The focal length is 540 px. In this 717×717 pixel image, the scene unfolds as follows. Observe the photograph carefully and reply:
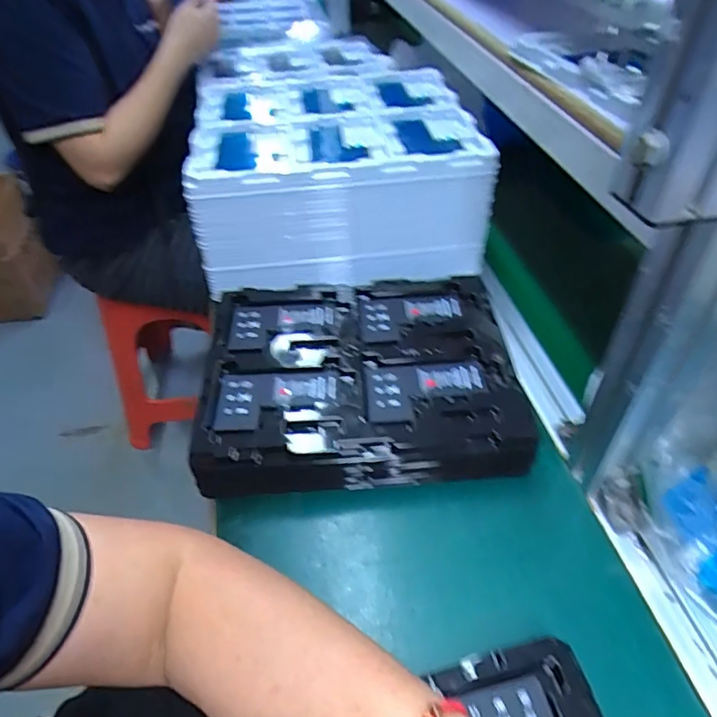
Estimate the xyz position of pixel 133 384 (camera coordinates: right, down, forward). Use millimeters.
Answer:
(-521, 60, 1247)

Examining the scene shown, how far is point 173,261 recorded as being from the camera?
3.249 feet

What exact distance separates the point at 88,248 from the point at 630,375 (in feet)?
3.275

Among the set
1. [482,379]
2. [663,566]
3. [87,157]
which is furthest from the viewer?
[87,157]

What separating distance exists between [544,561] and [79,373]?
1.642 meters

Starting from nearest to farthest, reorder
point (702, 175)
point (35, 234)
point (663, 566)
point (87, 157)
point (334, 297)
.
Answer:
point (702, 175) → point (663, 566) → point (334, 297) → point (87, 157) → point (35, 234)

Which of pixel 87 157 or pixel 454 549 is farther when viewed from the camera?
pixel 87 157

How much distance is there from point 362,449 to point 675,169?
27.6cm

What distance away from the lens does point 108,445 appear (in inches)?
55.66

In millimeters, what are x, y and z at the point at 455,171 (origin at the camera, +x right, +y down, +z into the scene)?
(102, -196, 560)

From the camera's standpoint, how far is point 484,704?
0.311 meters

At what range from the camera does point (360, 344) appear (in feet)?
1.672

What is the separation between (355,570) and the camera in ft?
1.313

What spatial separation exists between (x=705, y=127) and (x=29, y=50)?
3.052ft

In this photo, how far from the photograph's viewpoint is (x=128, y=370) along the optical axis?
124.0 centimetres

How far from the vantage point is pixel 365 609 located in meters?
0.379

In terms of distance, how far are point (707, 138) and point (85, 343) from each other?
1.776 metres

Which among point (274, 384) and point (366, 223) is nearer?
point (274, 384)

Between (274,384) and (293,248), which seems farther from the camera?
(293,248)

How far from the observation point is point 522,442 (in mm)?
425

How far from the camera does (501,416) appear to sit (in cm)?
43.7

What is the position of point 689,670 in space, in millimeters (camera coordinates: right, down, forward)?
(223, 210, 359)

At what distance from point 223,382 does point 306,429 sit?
0.310 feet
